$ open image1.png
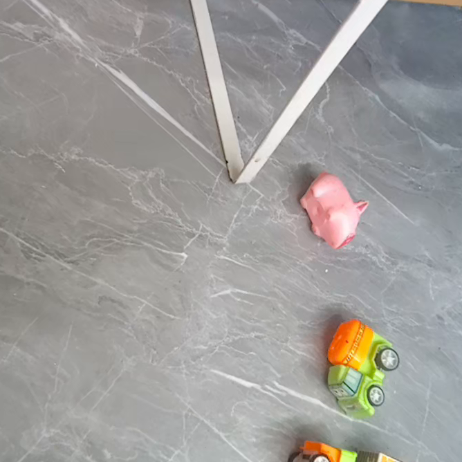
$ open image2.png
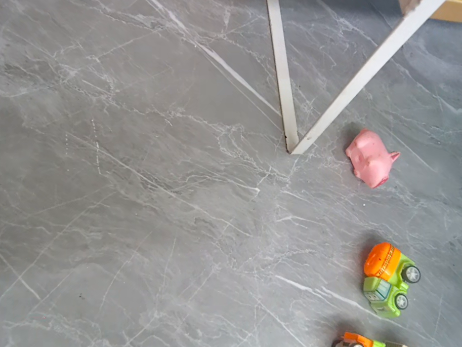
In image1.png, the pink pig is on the right.
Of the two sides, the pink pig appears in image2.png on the right.
